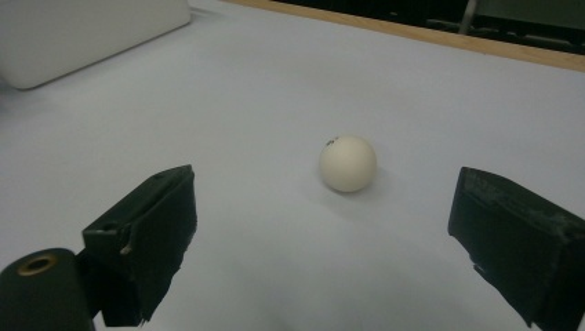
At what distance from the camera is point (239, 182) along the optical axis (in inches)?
9.27

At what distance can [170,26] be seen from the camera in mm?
459

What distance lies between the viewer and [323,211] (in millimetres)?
212

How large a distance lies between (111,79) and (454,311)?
0.418 m

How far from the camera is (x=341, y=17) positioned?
0.522m

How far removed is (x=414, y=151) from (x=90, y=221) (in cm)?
25.6

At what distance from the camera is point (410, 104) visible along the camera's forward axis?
0.298m

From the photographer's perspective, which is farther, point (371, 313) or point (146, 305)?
point (371, 313)

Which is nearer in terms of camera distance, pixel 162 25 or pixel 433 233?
pixel 433 233

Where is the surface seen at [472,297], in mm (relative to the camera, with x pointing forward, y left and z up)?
(166, -101, -74)

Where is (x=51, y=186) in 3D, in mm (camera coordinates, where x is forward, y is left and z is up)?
(243, 196, -18)

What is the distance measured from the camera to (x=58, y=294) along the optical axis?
51 millimetres

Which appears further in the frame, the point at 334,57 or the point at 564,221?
the point at 334,57

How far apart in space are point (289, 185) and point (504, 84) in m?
0.262

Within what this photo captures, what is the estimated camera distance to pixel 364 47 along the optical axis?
0.395m

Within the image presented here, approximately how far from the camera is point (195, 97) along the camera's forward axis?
0.328m

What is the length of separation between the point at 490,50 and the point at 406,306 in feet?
1.309

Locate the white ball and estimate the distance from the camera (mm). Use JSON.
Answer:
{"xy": [348, 163], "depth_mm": 196}
